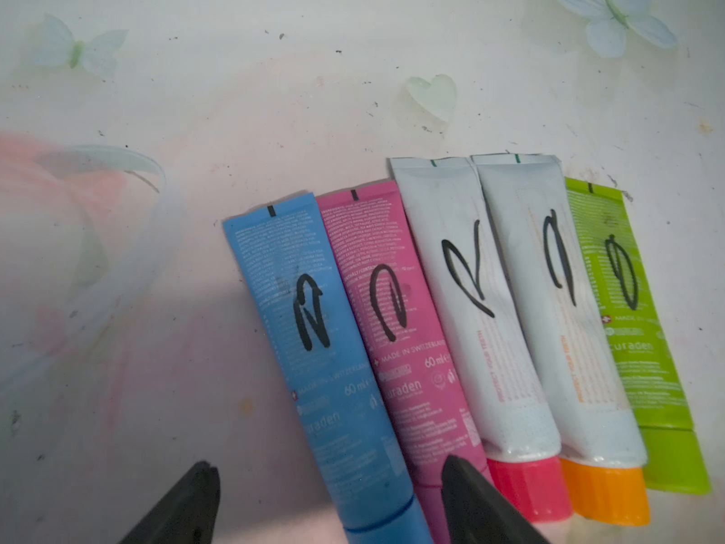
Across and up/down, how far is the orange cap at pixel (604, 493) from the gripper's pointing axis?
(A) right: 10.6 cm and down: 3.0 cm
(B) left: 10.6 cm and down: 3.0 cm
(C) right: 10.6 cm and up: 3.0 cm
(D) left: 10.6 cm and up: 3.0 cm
A
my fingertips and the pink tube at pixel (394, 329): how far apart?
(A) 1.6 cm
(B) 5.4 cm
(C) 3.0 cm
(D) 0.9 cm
B
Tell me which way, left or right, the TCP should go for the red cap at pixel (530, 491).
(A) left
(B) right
B
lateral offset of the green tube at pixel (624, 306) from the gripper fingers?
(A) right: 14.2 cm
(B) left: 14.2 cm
A
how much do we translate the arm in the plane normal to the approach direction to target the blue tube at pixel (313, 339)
left: 0.7 cm and up: 1.6 cm
